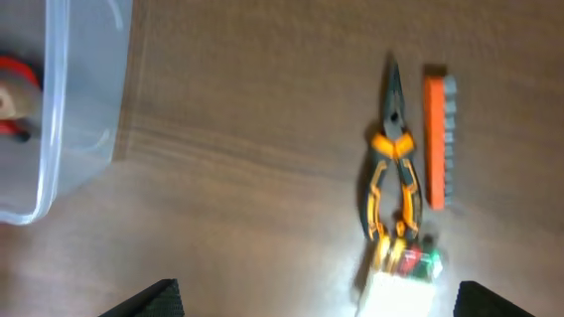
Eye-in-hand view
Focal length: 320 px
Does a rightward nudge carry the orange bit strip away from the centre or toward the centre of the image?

Away from the centre

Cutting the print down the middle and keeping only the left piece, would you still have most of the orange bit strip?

No

